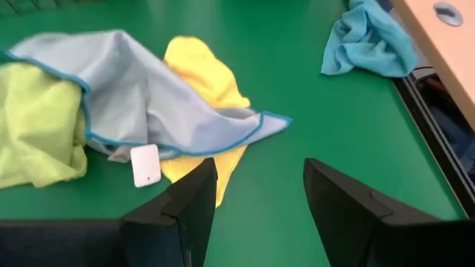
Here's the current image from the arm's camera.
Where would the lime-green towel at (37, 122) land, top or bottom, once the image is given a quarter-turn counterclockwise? bottom
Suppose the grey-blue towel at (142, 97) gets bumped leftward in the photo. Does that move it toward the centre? no
